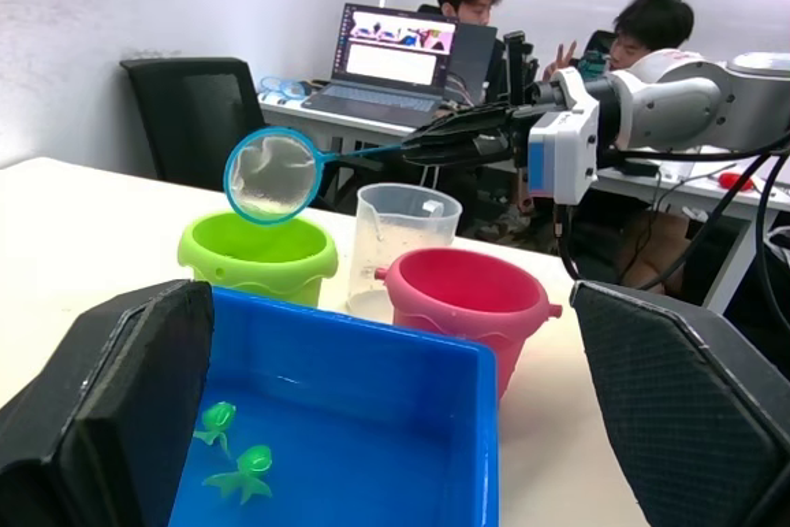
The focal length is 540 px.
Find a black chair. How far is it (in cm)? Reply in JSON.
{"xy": [200, 112], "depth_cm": 105.8}
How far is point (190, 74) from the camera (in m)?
1.03
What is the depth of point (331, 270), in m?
0.38
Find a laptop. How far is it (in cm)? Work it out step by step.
Location: (398, 48)
Edges: (334, 54), (445, 75)
Size in pixels = sqrt((445 - 334)^2 + (75 - 54)^2) = 113 px
Physical size: about 31.0 cm
Depth = focal length * physical size / size in pixels = 540 * 31.0 / 113 = 148.1 cm
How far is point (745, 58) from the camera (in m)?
0.35
